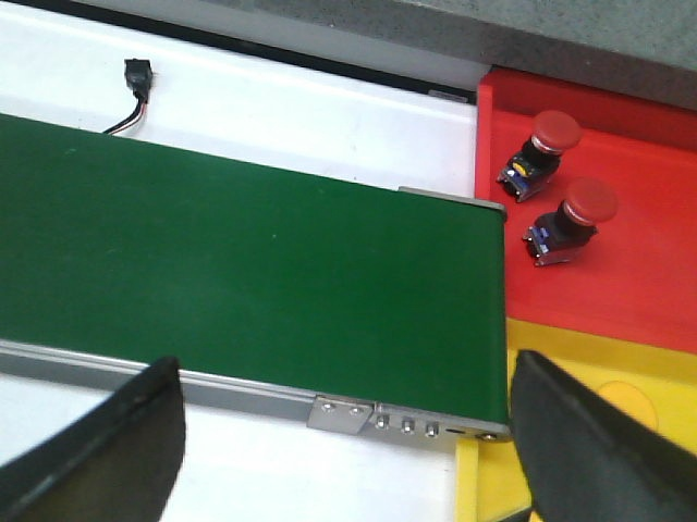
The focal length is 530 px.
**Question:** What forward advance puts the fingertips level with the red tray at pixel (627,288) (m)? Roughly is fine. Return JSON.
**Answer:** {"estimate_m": 0.30}

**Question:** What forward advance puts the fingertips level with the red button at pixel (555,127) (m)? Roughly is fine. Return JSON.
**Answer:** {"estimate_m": 0.32}

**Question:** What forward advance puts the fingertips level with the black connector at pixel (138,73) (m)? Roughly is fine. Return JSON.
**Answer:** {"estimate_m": 0.39}

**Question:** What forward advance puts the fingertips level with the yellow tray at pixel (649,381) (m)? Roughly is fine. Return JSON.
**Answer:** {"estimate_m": 0.24}

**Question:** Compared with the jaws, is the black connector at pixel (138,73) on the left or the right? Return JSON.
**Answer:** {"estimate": "left"}

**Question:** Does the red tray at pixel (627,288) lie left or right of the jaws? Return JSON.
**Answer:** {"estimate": "right"}

